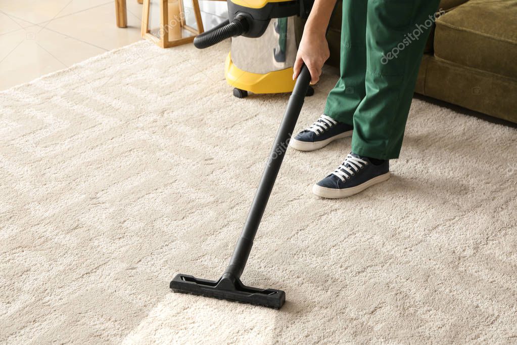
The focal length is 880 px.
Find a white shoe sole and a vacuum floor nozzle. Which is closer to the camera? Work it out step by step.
White shoe sole: at (347, 190), depth ≈ 269.8 cm
Vacuum floor nozzle: at (228, 291), depth ≈ 230.1 cm
Depths: 230.1 < 269.8
Answer: vacuum floor nozzle
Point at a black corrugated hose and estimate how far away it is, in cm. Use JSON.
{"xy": [222, 32], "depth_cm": 293.6}
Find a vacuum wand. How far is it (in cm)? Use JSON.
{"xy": [252, 222], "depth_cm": 234.8}
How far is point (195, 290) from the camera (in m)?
2.32
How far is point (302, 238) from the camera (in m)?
2.54
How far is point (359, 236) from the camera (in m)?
2.54
